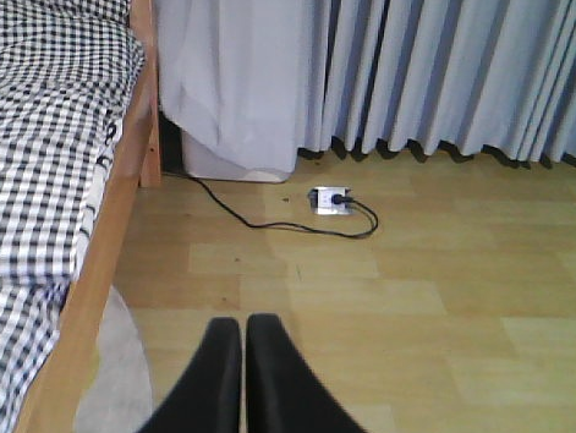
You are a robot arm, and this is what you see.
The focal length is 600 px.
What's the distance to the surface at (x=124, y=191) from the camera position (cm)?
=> 121 cm
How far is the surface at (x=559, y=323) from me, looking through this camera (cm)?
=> 150 cm
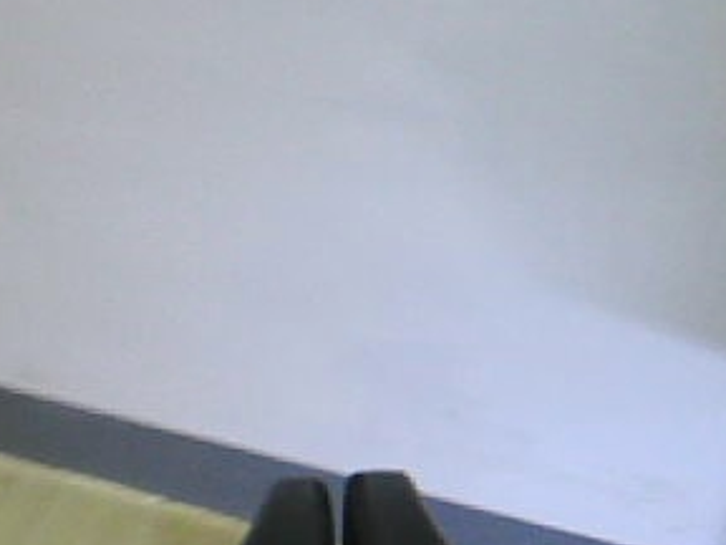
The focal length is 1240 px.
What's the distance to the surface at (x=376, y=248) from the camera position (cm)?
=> 110 cm
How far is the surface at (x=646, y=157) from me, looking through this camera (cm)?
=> 97 cm
